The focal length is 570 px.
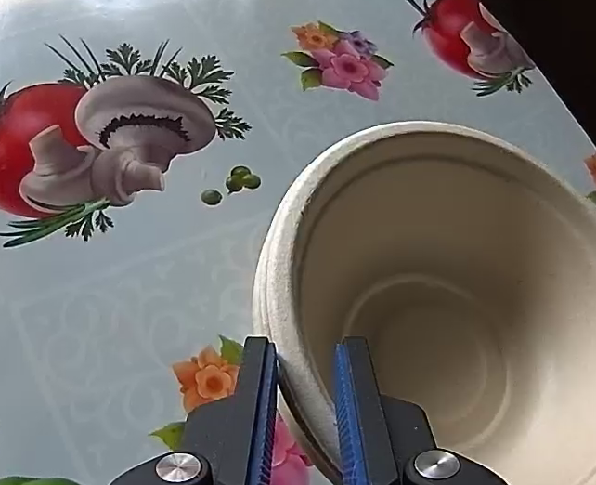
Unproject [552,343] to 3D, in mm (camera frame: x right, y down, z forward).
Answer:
(90, 36, 186)

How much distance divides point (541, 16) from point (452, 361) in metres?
0.887

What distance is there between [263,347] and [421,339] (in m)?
0.089

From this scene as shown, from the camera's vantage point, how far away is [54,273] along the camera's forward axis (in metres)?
0.183

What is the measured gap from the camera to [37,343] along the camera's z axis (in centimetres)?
17.0

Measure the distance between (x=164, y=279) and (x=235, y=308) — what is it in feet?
0.087

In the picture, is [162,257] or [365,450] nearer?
[365,450]

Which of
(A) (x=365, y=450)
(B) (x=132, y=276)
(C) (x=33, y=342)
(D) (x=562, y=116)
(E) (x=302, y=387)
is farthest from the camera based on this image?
(D) (x=562, y=116)

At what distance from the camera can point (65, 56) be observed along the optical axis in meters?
0.231

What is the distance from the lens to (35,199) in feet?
0.635

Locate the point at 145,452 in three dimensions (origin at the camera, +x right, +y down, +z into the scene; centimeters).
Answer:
(-4.7, 6.5, 16.4)

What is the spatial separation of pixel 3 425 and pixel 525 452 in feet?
0.546

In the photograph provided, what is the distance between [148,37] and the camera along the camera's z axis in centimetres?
25.0

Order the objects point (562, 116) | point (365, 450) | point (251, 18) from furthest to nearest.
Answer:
1. point (562, 116)
2. point (251, 18)
3. point (365, 450)

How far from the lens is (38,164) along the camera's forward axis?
201 mm

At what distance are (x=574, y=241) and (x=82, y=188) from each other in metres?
0.180

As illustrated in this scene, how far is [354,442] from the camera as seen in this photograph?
0.089 meters

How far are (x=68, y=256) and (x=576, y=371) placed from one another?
0.179 metres

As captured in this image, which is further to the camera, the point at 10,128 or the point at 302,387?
the point at 10,128

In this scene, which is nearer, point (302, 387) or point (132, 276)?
point (302, 387)

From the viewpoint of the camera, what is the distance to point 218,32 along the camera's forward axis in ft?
0.868

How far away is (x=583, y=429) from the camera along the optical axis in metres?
0.160

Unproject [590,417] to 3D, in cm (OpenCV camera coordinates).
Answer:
(9.4, 5.7, 16.1)
